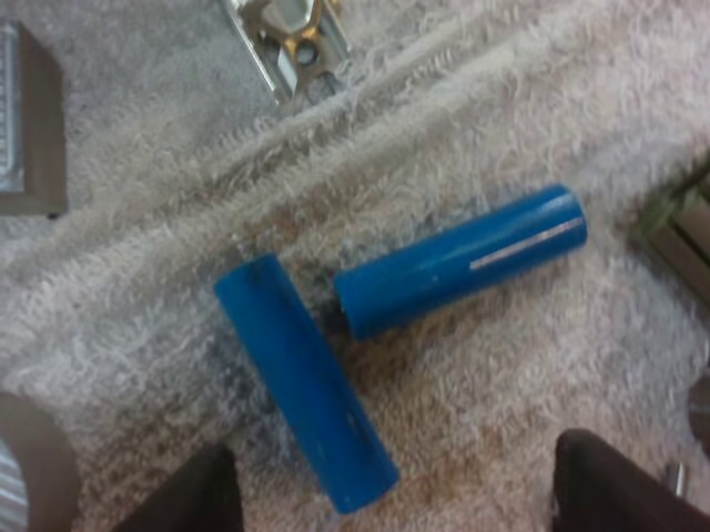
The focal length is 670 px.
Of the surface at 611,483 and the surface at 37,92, the surface at 37,92 is lower.
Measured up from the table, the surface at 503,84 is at 0.0 cm.
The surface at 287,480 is 0.0 cm above the table.
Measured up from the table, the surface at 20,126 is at 2.8 cm.
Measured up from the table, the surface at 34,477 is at 2.4 cm.
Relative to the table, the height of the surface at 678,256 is 1.8 cm.
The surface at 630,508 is 10.3 cm above the table.
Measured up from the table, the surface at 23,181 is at 2.7 cm.
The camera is 18.0 cm above the table.
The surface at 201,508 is 9.2 cm above the table.
